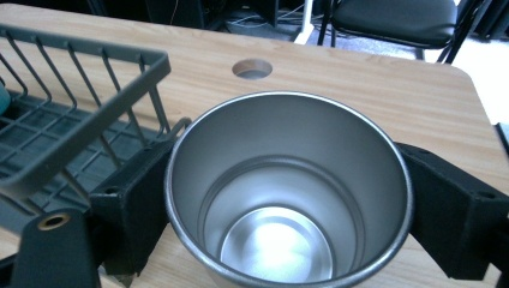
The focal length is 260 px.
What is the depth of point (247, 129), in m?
0.111
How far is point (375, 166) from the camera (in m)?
0.093
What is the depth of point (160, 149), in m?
0.083
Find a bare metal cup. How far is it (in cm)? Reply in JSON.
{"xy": [288, 189], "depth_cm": 13.1}
